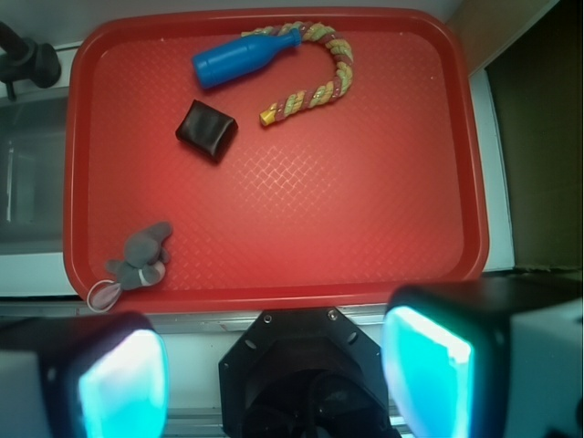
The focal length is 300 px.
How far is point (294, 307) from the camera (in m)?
0.278
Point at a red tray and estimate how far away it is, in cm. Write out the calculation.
Location: (365, 228)
Opposite edges: (65, 168), (478, 149)
Size in the image = sqrt((478 - 65)^2 + (168 - 149)^2) = 413 px
Actual size: about 41.0 cm
Depth = focal length * actual size / size in the image = 300 * 41.0 / 413 = 29.8 cm
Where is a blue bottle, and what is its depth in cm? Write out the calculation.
Location: (240, 57)
Opposite edges: (196, 74), (300, 34)
Size in the image = sqrt((300 - 196)^2 + (74 - 34)^2) = 111 px
Actual size: about 11.1 cm
Depth = focal length * actual size / size in the image = 300 * 11.1 / 111 = 30.0 cm
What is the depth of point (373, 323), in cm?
28.8
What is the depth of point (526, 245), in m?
0.290
